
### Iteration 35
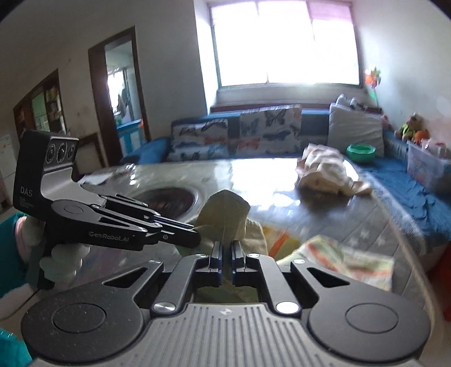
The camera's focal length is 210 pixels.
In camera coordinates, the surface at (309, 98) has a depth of 2.3 metres.
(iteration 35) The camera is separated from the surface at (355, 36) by 1.8 metres.

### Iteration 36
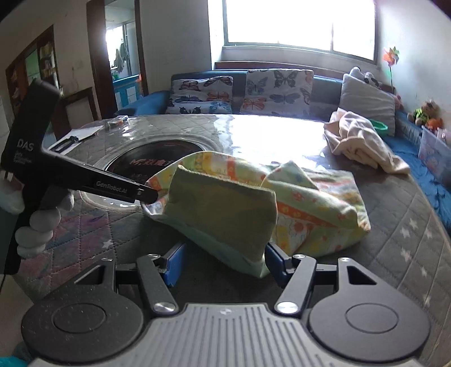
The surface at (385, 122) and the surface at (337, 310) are 2.0 metres apart.
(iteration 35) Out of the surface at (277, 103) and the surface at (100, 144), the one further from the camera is the surface at (100, 144).
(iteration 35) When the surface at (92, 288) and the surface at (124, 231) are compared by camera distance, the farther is the surface at (124, 231).
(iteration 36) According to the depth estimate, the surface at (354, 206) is 0.3 metres from the camera.
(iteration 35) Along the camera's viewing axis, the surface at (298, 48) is 2.2 metres out.
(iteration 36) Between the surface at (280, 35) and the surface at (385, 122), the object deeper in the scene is the surface at (280, 35).
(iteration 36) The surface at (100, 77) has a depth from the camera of 2.1 metres.
